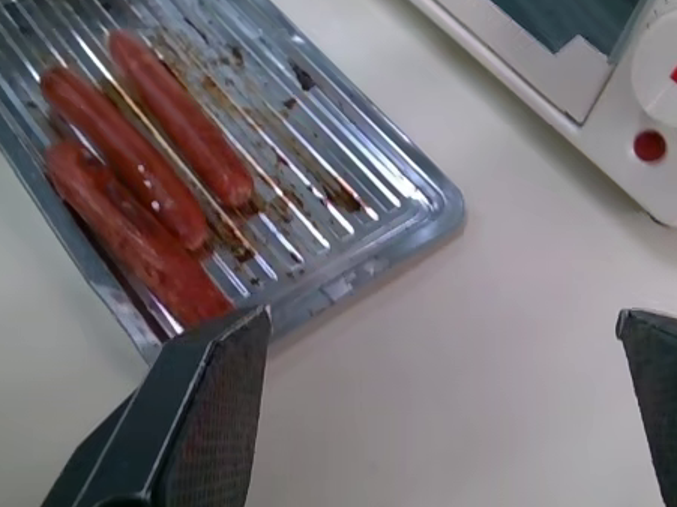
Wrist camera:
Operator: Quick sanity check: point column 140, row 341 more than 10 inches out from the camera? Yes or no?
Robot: no
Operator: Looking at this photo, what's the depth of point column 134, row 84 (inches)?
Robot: I'd estimate 10.2 inches.
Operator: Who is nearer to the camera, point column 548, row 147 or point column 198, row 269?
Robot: point column 198, row 269
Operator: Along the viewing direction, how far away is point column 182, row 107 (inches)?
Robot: The depth is 9.9 inches.
